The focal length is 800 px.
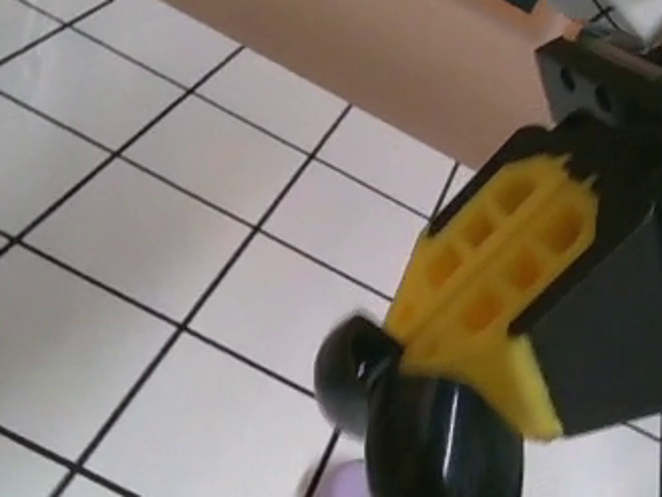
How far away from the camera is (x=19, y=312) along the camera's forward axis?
41.3cm

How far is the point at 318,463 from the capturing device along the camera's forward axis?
40.6cm

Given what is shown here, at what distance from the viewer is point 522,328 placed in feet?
0.52

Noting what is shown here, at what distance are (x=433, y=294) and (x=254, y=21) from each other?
59.8cm

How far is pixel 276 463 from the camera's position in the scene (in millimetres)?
398

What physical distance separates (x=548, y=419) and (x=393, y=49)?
1.883ft

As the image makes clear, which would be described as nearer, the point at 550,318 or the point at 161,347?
the point at 550,318

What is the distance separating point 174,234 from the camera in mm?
488

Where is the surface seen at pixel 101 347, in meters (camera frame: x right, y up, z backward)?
(-0.115, -0.050, -0.414)

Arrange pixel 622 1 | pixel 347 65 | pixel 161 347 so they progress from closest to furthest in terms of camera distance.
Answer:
pixel 622 1
pixel 161 347
pixel 347 65

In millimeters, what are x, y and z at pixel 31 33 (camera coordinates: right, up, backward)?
(-206, 149, -580)

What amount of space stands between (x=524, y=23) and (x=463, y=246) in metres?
0.52

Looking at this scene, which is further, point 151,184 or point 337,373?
point 151,184

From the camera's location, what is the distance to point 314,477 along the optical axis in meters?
0.40

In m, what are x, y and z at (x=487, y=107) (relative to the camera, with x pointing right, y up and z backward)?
(0.140, 0.125, -0.701)

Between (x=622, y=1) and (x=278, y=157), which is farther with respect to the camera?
(x=278, y=157)

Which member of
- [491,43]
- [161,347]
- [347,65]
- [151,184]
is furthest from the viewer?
[347,65]

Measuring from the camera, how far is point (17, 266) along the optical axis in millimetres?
433

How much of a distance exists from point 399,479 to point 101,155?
419mm

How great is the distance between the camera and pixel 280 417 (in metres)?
0.42

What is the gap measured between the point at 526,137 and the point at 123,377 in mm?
277

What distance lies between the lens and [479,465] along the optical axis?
0.14 meters
